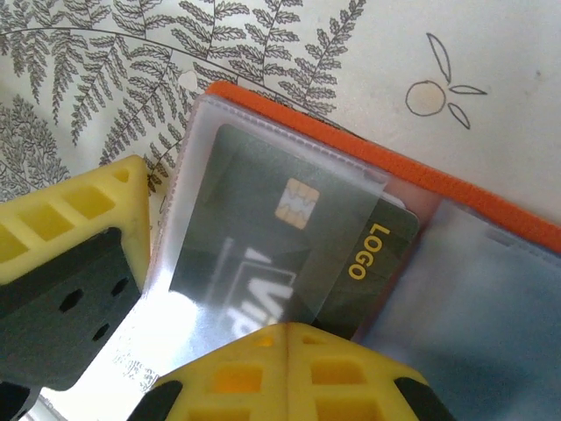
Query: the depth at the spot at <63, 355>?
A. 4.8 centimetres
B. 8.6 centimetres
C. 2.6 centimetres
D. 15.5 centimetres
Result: B
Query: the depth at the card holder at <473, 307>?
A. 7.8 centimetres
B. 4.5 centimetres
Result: A
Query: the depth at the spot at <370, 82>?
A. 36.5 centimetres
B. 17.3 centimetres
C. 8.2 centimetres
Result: C
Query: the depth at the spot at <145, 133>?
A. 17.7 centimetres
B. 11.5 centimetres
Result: B
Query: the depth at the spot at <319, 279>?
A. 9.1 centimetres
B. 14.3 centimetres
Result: A
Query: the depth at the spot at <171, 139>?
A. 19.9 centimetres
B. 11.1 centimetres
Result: B
